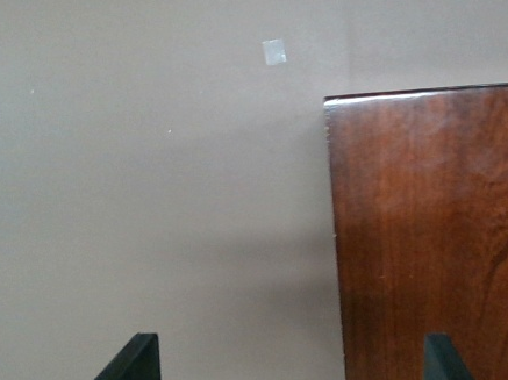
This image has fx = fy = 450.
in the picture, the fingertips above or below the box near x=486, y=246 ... Below.
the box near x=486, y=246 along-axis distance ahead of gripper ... 20.7 centimetres.
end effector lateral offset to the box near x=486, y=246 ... Right 15.0 centimetres.
